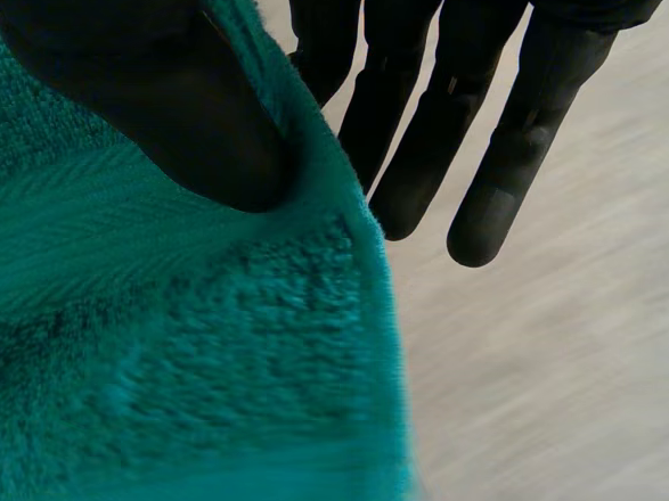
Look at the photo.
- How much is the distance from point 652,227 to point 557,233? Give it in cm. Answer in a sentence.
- Going straight from point 652,227 to point 557,233 covers 14.6 cm.
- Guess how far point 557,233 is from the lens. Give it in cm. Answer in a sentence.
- The estimated depth of point 557,233 from the camera is 60.8 cm.
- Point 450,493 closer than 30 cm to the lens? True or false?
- false
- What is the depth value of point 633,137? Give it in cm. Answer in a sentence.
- The distance between the lens and point 633,137 is 61.1 cm.
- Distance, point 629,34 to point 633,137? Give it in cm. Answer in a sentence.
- In the real scene, point 629,34 and point 633,137 are separated by 13.6 cm, point to point.
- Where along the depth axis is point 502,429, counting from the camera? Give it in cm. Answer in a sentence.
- The image puts point 502,429 at a depth of 62.2 cm.
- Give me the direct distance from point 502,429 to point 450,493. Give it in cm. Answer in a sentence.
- Between point 502,429 and point 450,493, the distance is 11.4 cm.
